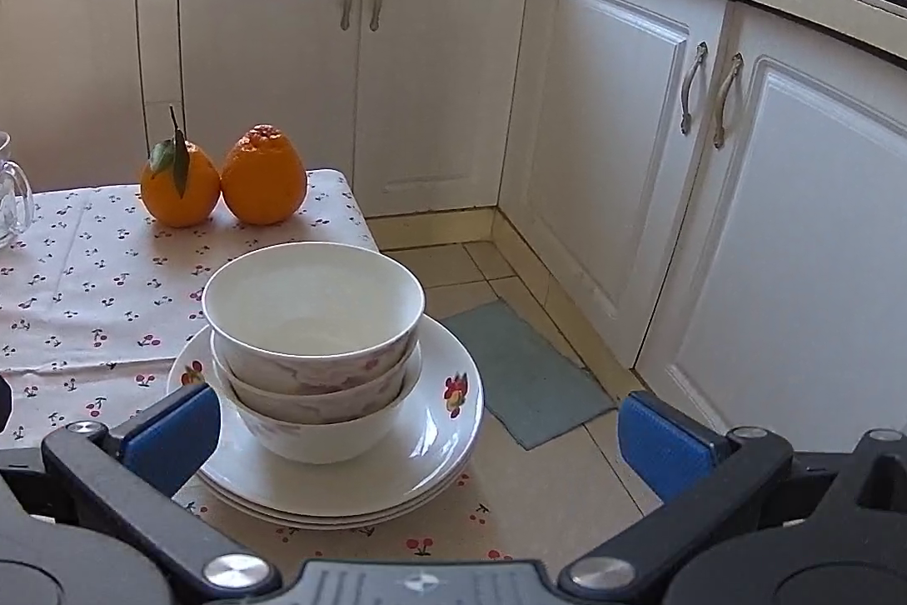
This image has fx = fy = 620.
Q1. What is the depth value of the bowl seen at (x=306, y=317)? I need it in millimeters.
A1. It's about 336mm away.

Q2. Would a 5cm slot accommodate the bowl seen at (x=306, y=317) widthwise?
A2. no

